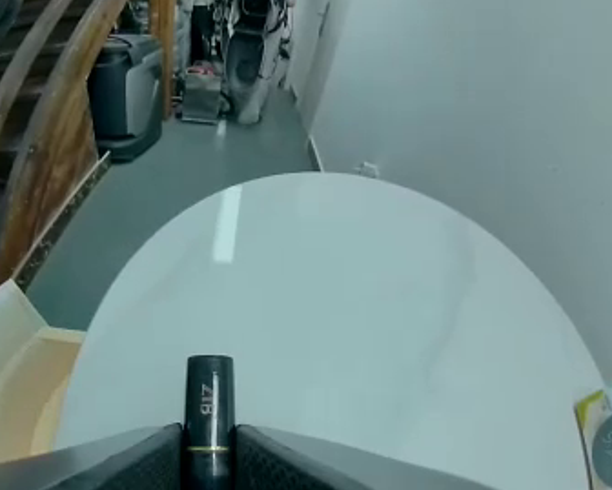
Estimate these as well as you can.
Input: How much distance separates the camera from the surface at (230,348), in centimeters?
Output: 14.1 centimeters
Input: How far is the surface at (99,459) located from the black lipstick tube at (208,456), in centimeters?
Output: 4.7 centimeters
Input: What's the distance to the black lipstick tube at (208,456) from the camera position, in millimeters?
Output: 83 millimeters
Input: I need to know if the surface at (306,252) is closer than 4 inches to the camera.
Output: no
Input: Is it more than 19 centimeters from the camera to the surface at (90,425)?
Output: no
